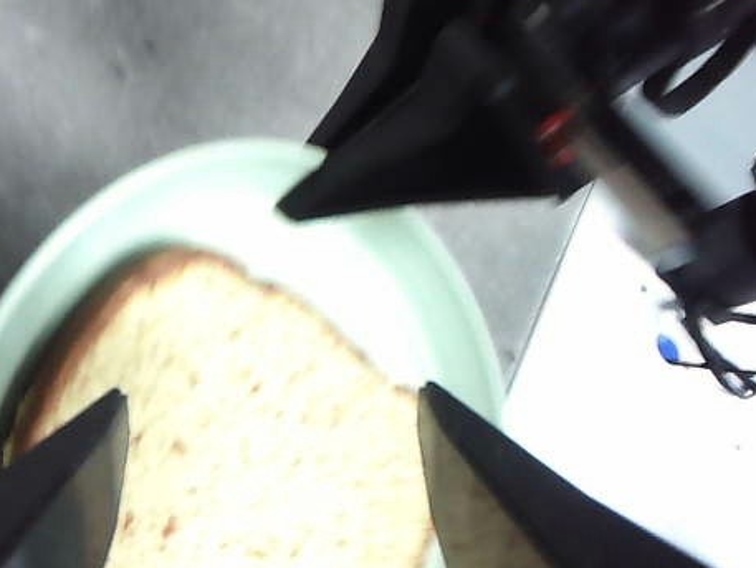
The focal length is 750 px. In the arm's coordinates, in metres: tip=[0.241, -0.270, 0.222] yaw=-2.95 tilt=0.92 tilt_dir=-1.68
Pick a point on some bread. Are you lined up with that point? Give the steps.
Bread: pixel (275, 502)
Spot straight below the gripper: (168, 486)
Error right in the picture ≈ 0.028 m
Error up in the picture ≈ -0.002 m
Picture right, in the arm's axes = (cos(yaw), sin(yaw)) = (cos(-2.95), sin(-2.95)) = (-0.982, -0.190)
Picture up, in the arm's axes = (-sin(yaw), cos(yaw)) = (0.190, -0.982)
Move = error right × picture right + error up × picture up = 0.028 × (-0.982, -0.190) + (-0.002) × (0.190, -0.982) = (-0.028, -0.003) m
Target = tip + move = (0.241, -0.270) + (-0.028, -0.003) = (0.213, -0.273) m
Length of the move = √((-0.028)² + (-0.003)²) = 0.028 m
Lined up (within 0.02 m)? 0.028 ≥ 0.02, so no
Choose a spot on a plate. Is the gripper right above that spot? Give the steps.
Plate: pixel (379, 274)
Spot straight below the gripper: (168, 486)
Error right in the picture ≈ 0.074 m
Error up in the picture ≈ 0.078 m
Picture right, in the arm's axes = (cos(yaw), sin(yaw)) = (cos(-2.95), sin(-2.95)) = (-0.982, -0.190)
Picture up, in the arm's axes = (-sin(yaw), cos(yaw)) = (0.190, -0.982)
Move = error right × picture right + error up × picture up = 0.074 × (-0.982, -0.190) + 0.078 × (0.190, -0.982) = (-0.058, -0.091) m
Target = tip + move = (0.241, -0.270) + (-0.058, -0.091) = (0.183, -0.361) m
Length of the move = √((-0.058)² + (-0.091)²) = 0.108 m
Lined up (within 0.02 m)? 0.108 ≥ 0.02, so no
